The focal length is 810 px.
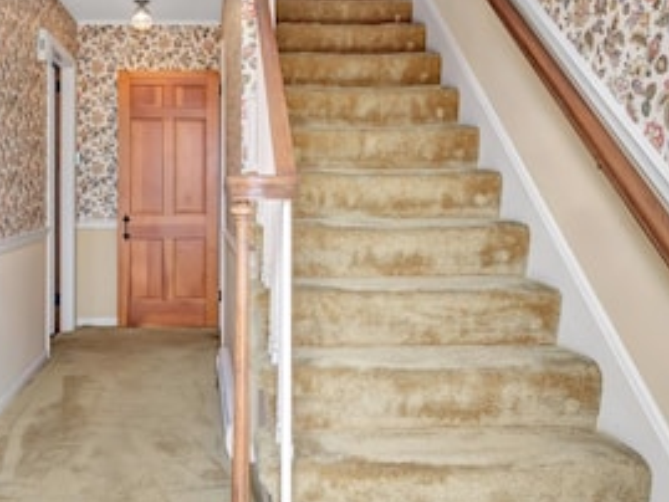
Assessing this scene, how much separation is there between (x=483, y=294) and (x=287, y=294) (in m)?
0.84

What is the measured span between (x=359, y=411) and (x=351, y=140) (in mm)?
1278

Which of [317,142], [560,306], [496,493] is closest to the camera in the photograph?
[496,493]

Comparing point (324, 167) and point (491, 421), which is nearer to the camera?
point (491, 421)

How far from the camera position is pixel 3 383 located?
12.9 ft

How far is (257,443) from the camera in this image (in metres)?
2.30

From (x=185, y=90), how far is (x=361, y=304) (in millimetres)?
4187

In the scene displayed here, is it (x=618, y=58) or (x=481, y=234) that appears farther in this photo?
(x=481, y=234)

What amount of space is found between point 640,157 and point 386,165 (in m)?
1.28

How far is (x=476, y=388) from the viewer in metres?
2.36

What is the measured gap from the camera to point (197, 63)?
628 centimetres

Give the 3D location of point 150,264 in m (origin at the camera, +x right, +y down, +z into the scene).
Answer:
(-1.46, 0.10, 6.31)

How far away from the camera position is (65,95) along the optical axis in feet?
19.8

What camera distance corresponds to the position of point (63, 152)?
20.0ft

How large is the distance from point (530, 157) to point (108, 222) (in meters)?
4.22

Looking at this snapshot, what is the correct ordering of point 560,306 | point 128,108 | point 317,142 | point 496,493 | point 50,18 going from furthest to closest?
point 128,108
point 50,18
point 317,142
point 560,306
point 496,493

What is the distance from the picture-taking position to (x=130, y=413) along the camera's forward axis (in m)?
3.84

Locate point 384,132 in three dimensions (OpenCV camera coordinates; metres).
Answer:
(0.19, -0.48, 3.26)

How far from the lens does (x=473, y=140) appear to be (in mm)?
3264

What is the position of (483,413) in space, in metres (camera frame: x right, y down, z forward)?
(0.42, 0.46, 2.37)

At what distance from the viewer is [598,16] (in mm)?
2392

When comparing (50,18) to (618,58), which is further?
(50,18)

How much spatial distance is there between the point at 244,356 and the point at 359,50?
7.67ft
